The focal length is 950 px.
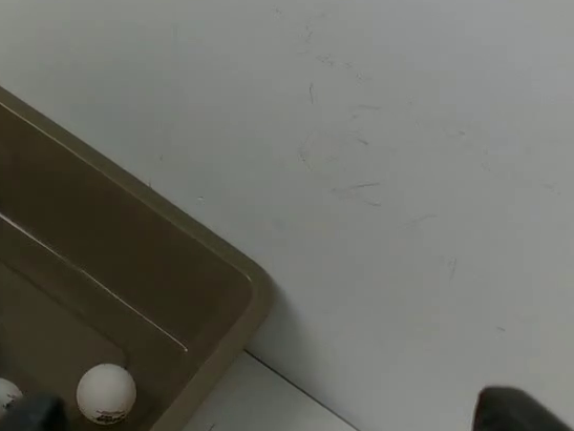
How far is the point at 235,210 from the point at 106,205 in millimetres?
99

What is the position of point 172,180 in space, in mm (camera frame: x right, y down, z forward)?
(-81, -25, 667)

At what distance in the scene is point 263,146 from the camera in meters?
0.61

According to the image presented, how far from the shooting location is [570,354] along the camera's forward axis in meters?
0.58

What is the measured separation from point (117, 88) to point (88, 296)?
16.7 centimetres

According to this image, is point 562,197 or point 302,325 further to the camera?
point 302,325

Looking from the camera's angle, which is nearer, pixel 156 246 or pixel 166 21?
pixel 166 21

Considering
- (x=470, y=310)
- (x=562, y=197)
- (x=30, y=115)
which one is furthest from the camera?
(x=30, y=115)

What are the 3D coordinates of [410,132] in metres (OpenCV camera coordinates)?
(0.070, -0.047, 0.545)

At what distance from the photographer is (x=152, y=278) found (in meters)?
0.69

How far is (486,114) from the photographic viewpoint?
514mm

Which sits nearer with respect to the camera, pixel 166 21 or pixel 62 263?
pixel 166 21

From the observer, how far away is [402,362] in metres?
0.66

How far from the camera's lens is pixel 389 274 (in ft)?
2.02

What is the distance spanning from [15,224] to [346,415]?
294mm

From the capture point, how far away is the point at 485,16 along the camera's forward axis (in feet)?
1.58

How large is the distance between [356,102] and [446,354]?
188mm

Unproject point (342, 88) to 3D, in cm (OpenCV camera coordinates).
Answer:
(3.2, -7.3, 55.1)

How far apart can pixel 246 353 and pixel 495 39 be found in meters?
0.34

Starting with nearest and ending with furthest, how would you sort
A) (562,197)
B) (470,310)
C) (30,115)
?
(562,197), (470,310), (30,115)

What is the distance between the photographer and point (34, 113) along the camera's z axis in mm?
684

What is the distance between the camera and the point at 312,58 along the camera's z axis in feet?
1.80

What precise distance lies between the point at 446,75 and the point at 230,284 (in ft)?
0.75
